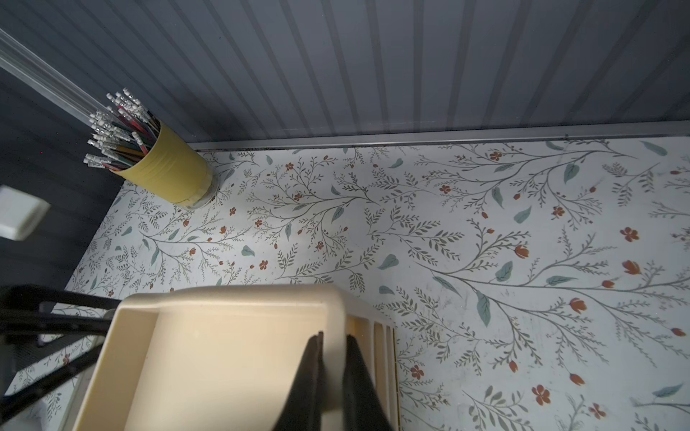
Estimate how far from the lens point (142, 66) is. (in millimetres) A rough figure will do.
462 mm
is the camera less than 100 mm away from point (615, 313)
nope
Point (397, 217) or point (123, 72): which one is nearer the camera?
point (397, 217)
Depth of point (125, 281) from the viewer? (in millimetres) A rough figure will do.
508 mm
Report the point-to-point distance between point (123, 72) and point (125, 281). (in millimetres) A rough figure will do.
400 mm
930 mm: is point (114, 86) farther than that from the camera?
nope
